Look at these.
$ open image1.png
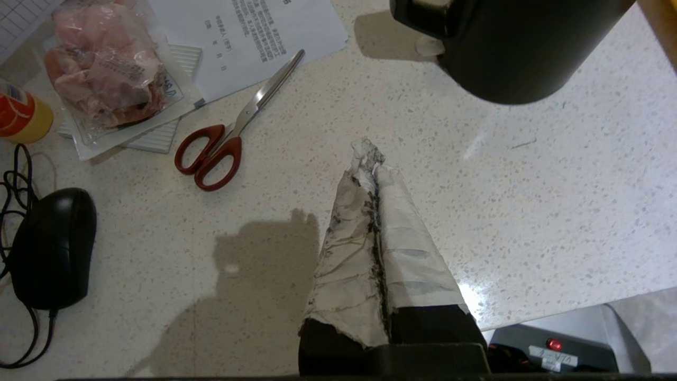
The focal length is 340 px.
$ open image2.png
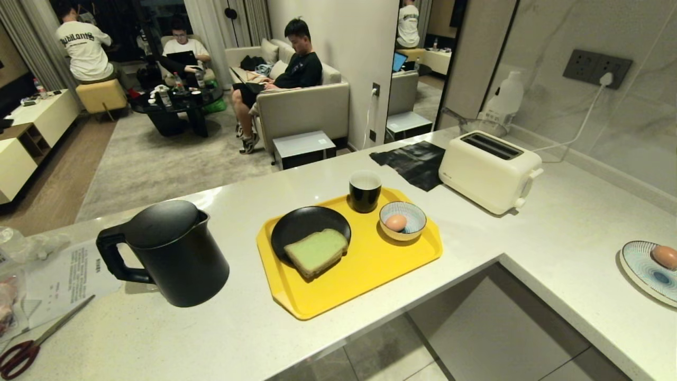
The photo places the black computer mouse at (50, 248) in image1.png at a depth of 32.0 centimetres.
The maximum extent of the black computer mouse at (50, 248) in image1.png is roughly 11.5 centimetres.
